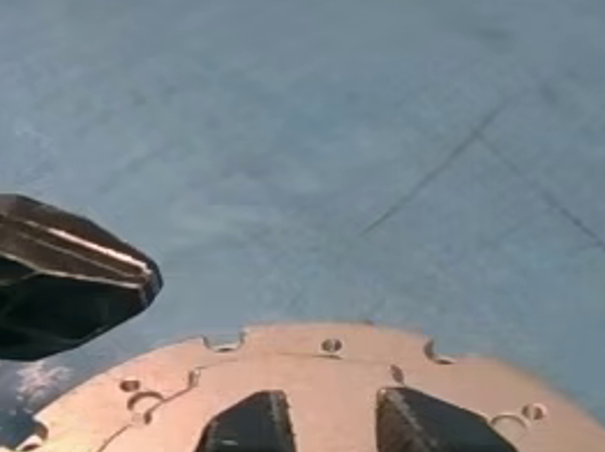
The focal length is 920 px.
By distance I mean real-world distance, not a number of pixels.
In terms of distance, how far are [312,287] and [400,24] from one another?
138 mm

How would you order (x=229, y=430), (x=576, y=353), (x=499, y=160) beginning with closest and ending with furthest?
(x=229, y=430) < (x=576, y=353) < (x=499, y=160)

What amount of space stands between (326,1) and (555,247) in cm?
17.3

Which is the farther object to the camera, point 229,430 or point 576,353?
point 576,353

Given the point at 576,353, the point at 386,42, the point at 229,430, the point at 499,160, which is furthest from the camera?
the point at 386,42

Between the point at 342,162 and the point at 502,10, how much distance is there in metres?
0.094

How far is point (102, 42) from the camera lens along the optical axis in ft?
1.250

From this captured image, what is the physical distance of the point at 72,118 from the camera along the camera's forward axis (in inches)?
13.22

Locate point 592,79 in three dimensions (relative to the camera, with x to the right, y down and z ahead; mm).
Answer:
(84, -42, 279)

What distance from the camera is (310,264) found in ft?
0.785

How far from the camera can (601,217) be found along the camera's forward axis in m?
0.229

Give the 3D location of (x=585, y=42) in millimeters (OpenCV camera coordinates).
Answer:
(87, -56, 296)

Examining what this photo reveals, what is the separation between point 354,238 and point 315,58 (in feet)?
0.347

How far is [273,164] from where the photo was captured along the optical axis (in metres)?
0.281

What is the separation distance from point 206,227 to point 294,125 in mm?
52

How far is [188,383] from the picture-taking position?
0.124 metres

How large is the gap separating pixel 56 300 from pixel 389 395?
76 millimetres

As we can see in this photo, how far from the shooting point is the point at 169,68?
0.348m

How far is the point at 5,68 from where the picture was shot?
1.263 ft

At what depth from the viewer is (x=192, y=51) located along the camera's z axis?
35.4cm

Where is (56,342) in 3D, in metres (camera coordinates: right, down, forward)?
(-0.044, 0.021, 0.161)

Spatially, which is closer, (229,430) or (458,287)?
(229,430)
